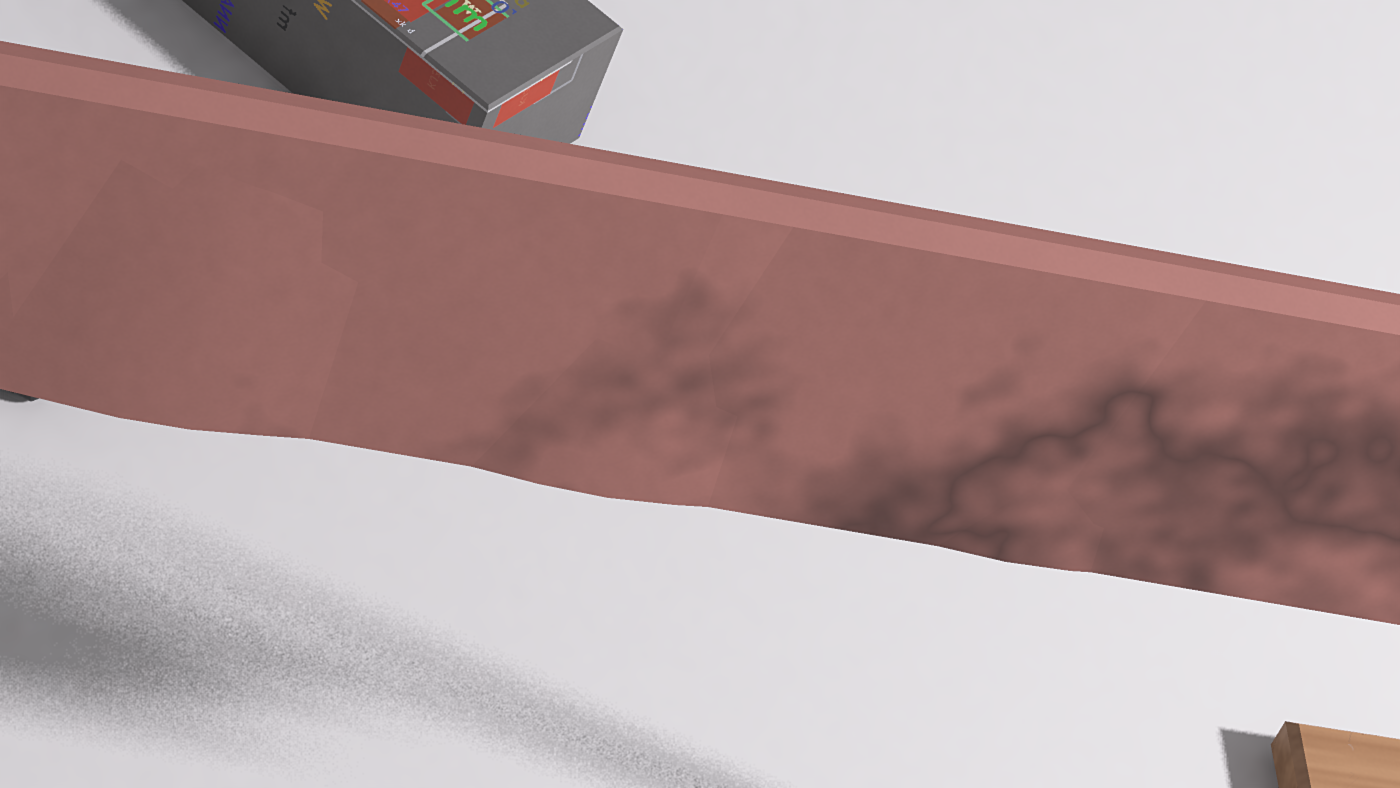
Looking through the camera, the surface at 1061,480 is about 86 centimeters away.
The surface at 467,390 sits 84 centimeters from the camera.
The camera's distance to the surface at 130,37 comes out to 110 centimeters.
